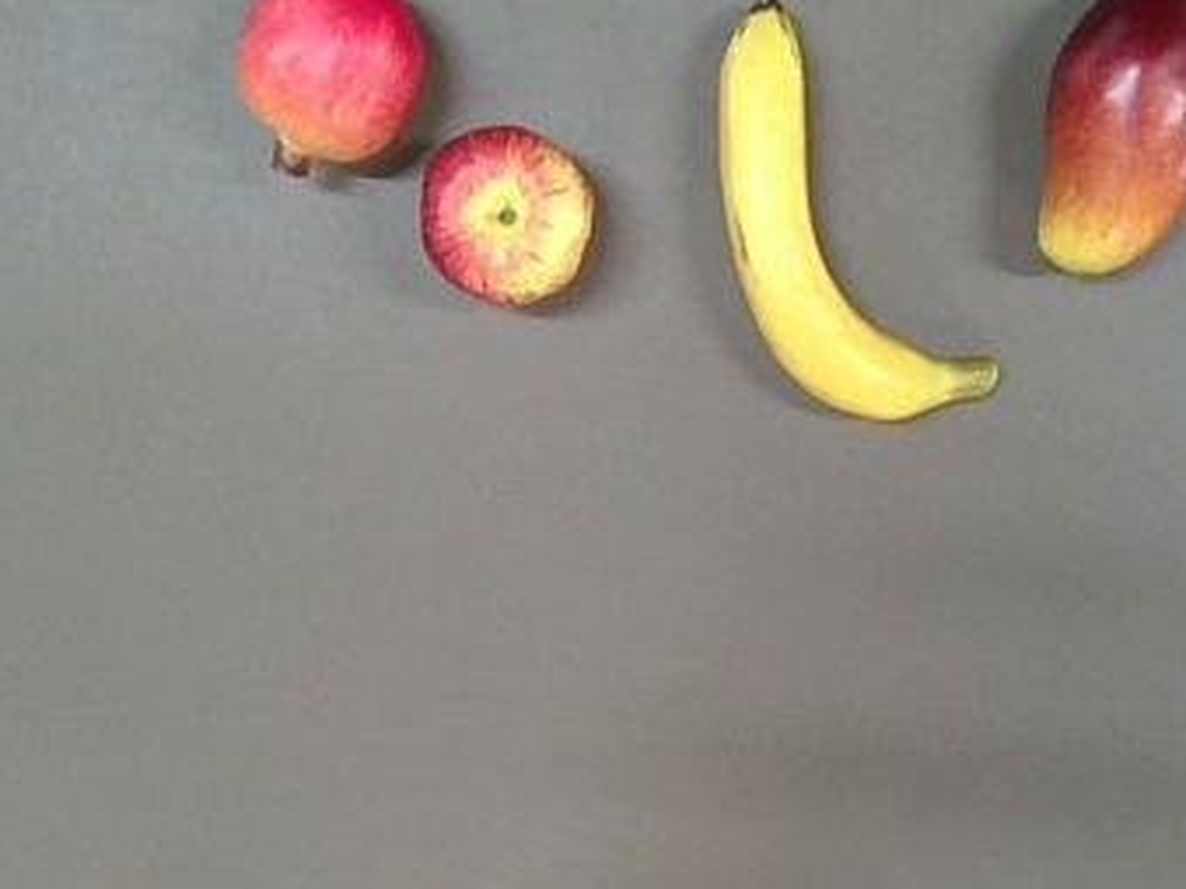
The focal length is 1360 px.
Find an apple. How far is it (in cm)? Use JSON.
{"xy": [505, 187], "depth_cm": 54.7}
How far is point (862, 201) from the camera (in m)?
0.601
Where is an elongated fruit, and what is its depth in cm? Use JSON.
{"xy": [1135, 106], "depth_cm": 53.3}
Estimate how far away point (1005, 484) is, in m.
0.625
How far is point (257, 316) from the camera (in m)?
0.627
